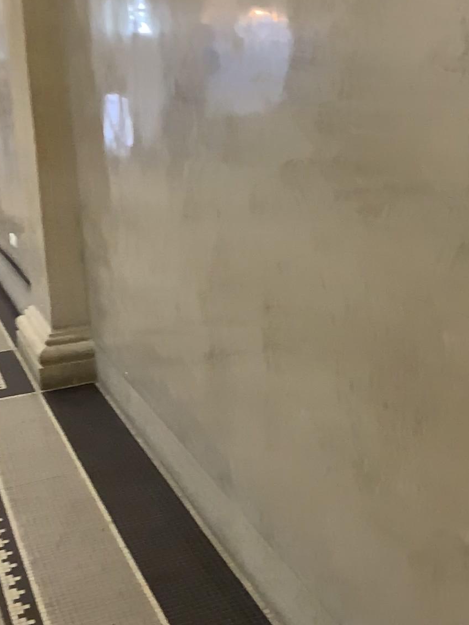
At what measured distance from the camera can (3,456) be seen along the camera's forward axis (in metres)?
3.60

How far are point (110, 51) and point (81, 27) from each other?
22.9 inches

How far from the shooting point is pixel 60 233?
13.8 feet

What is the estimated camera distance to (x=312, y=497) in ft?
7.06

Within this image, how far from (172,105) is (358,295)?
1.17 metres

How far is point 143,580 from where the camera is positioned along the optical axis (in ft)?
8.87

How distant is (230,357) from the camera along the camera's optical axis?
8.28 feet

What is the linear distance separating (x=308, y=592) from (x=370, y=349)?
80 cm

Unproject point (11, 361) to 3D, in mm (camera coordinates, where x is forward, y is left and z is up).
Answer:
(4656, 1174, -256)

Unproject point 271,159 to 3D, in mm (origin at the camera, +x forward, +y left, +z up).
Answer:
(2073, -88, 364)

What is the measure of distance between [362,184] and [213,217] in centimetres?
84

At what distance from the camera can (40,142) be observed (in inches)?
164

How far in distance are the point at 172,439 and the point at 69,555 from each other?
0.59 m

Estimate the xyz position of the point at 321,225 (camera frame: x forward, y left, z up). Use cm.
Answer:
(190, -19, 19)

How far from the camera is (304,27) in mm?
1831

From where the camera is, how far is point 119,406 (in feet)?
13.2

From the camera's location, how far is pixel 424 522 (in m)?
1.69
